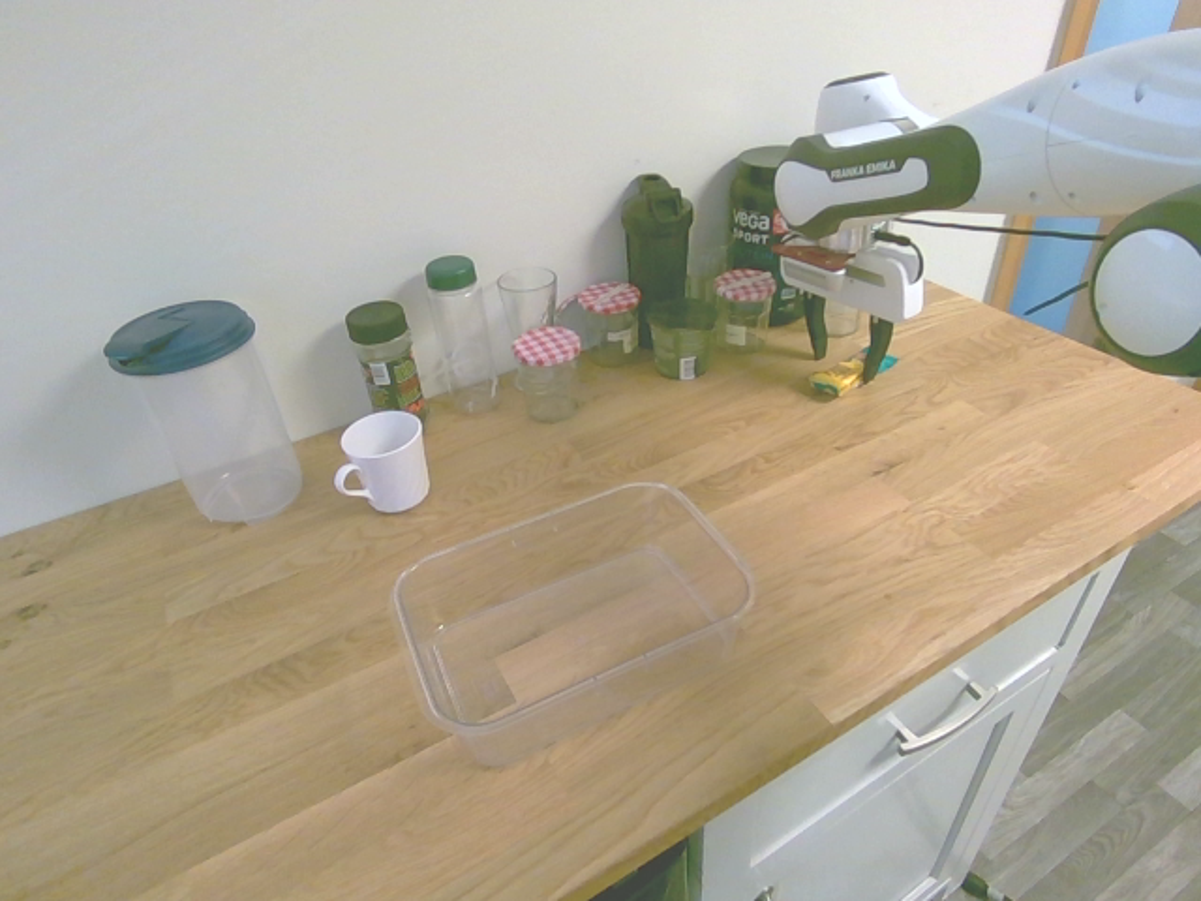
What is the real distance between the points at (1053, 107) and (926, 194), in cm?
10.4
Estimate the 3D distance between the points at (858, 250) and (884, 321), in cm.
9.0
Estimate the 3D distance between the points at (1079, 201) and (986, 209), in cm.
7.6
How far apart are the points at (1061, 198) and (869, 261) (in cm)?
32.6
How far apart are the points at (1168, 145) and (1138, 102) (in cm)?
3.2
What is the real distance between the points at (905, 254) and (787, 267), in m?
0.177
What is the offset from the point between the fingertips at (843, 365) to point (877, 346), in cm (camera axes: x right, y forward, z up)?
1.7, -7.3, 1.4
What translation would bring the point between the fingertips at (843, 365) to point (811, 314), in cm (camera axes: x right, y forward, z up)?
-4.3, -0.3, 6.6
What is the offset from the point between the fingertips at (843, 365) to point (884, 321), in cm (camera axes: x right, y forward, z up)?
1.6, -10.0, 3.9
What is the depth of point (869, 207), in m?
0.635
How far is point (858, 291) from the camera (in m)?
0.871
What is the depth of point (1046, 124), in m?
0.498
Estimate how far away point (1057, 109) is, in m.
0.482
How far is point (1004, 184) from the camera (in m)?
0.536
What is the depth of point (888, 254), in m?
0.819
